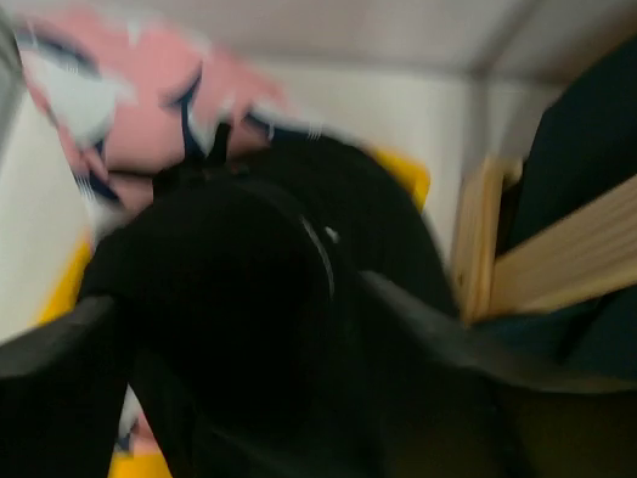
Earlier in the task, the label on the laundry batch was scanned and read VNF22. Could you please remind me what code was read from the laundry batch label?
The laundry batch label read VNF22.
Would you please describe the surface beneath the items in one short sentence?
The items are on a pale, whitish surface.
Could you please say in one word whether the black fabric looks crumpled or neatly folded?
Crumpled
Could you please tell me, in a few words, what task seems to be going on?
Handling pieces of fabric
